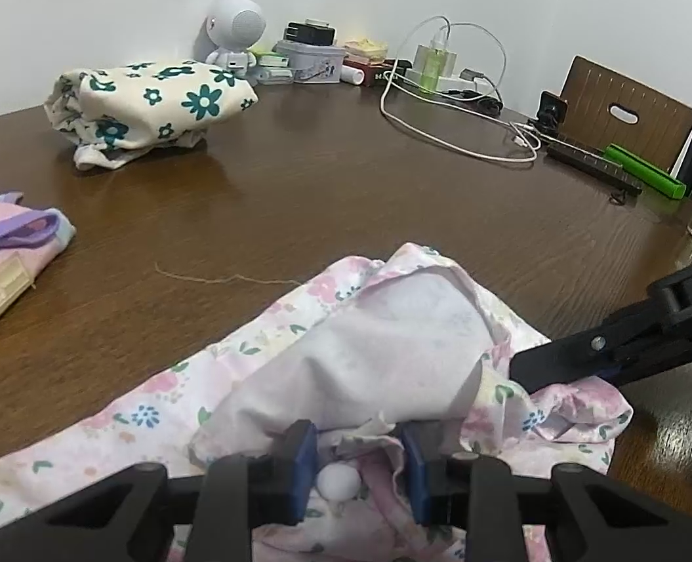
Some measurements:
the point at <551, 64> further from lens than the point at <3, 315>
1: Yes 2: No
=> 1
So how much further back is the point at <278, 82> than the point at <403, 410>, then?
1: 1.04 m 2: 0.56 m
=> 2
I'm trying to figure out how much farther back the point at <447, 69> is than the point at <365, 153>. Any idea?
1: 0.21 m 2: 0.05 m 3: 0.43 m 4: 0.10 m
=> 3
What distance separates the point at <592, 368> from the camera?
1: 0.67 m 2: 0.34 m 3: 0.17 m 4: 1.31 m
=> 3
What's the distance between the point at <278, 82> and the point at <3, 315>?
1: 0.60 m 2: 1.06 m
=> 1
